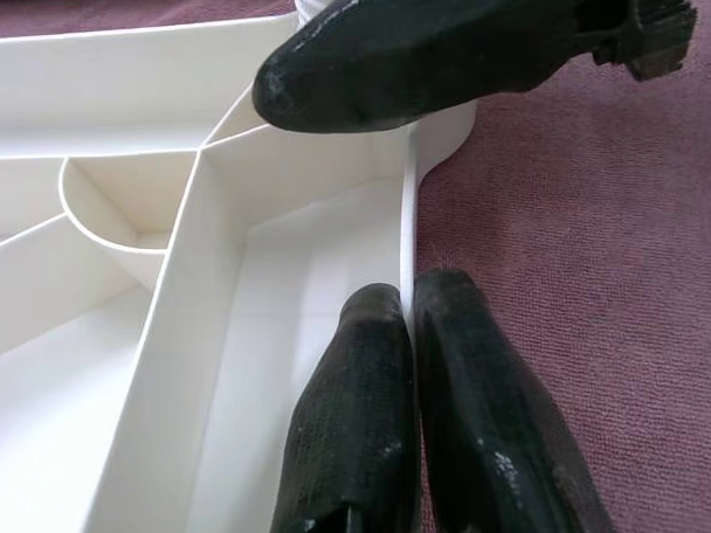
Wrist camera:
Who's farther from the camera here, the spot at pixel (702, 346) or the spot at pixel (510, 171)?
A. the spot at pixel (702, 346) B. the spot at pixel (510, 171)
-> B
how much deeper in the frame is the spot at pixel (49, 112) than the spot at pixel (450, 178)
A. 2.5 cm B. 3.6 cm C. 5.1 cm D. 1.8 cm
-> C
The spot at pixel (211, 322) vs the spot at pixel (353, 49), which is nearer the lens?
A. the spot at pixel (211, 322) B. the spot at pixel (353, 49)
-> B
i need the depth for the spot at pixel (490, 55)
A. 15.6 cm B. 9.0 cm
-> B
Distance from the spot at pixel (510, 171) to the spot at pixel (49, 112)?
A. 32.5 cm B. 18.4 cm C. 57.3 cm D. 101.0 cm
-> B
